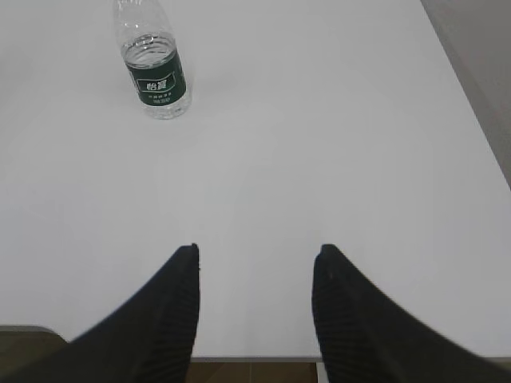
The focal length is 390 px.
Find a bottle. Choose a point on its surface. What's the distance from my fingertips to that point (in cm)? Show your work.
Where the fingertips would meet: pixel (253, 259), depth ≈ 12.1 cm
Bottle: pixel (153, 67), depth ≈ 41.7 cm
Forward = object depth - fingertip depth = 41.7 - 12.1 = 29.6 cm
Right of the fingertips ≈ -10.9 cm
Down from the fingertips ≈ -14.2 cm
Total distance = √(forward² + right² + down²) = √(29.6² + (-10.9)² + (-14.2)²) = 34.6 cm
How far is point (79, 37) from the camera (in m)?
0.584
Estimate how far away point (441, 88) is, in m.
0.496
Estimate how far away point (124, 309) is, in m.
0.082
